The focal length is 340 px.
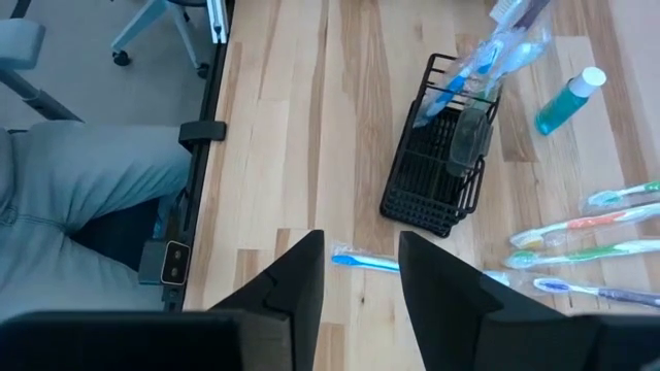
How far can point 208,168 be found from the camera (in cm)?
42.0

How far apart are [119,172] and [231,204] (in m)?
0.424

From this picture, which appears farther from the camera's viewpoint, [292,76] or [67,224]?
[67,224]

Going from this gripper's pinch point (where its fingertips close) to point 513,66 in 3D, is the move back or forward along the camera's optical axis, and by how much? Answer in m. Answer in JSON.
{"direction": "forward", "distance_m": 0.135}

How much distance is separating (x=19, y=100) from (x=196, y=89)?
839mm

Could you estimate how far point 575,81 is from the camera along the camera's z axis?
0.337 metres

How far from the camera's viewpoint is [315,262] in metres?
0.081

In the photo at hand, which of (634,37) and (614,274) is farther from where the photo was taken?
(634,37)

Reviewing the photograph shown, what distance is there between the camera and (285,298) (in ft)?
0.206

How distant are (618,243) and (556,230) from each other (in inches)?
2.50

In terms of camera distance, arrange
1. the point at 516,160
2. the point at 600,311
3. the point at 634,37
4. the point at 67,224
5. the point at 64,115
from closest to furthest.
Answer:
the point at 600,311, the point at 516,160, the point at 634,37, the point at 67,224, the point at 64,115

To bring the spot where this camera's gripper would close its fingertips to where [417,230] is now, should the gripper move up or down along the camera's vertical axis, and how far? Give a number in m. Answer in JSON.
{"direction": "down", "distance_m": 0.030}

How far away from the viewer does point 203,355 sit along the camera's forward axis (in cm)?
3.6

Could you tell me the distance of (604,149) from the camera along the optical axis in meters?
0.393

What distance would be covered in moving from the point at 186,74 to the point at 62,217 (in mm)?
1037

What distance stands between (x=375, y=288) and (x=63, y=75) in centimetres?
188.6

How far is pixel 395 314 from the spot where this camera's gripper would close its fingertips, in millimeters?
275

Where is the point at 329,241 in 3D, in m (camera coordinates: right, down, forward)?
(0.000, 0.062, 0.381)

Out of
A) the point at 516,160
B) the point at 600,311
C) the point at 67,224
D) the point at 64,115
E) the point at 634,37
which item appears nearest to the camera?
the point at 600,311

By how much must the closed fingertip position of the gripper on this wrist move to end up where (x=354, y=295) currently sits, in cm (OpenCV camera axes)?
(1.6, 9.8, 25.2)

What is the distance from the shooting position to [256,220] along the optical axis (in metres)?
0.395

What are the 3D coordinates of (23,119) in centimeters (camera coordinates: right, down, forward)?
(-138.0, -30.6, 149.7)

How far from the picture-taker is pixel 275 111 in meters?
0.440

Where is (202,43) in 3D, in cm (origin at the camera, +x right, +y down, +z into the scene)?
(-58.7, -66.3, 154.2)

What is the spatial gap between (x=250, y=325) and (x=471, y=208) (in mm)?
277

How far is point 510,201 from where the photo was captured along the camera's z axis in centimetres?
38.2

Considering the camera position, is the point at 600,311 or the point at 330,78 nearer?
the point at 600,311
